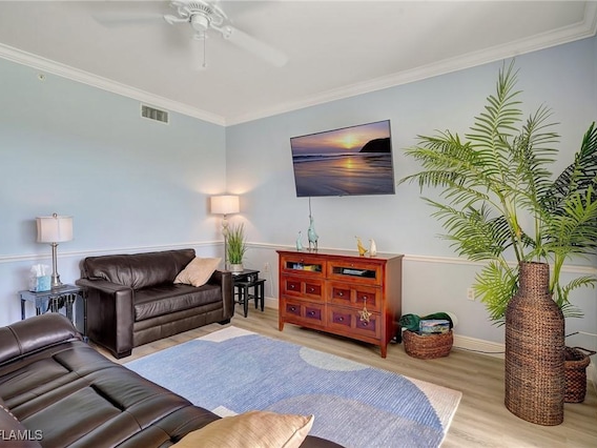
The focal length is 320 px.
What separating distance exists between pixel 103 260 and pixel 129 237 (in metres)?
0.55

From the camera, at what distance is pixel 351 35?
2620 millimetres

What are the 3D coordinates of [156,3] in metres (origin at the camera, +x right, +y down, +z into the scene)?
(-1.00, -1.56, 2.29)

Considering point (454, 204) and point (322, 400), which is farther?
point (454, 204)

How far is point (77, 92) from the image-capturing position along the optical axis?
3.45 meters

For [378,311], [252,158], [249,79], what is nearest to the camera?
[378,311]

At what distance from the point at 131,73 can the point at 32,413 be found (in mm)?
3214

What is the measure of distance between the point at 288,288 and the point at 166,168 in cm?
230

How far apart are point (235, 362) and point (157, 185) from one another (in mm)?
2552

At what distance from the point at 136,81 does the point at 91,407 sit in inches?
135

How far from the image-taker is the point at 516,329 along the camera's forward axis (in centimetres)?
198

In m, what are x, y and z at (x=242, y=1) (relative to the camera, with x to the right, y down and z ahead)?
(-0.39, -1.55, 2.24)

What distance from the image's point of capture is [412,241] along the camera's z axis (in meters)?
3.24

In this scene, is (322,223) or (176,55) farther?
(322,223)

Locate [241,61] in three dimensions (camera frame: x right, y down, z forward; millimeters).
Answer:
(-549, -1564, 3098)

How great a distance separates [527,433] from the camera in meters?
1.82

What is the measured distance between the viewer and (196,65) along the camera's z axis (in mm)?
2672

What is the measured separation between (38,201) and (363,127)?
10.7 feet

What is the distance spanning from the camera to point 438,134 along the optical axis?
308 cm

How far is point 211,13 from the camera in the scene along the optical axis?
87.9 inches

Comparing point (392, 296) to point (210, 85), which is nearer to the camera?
point (392, 296)

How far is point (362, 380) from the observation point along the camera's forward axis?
242cm

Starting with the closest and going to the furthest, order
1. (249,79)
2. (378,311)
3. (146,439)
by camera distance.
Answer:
(146,439) < (378,311) < (249,79)
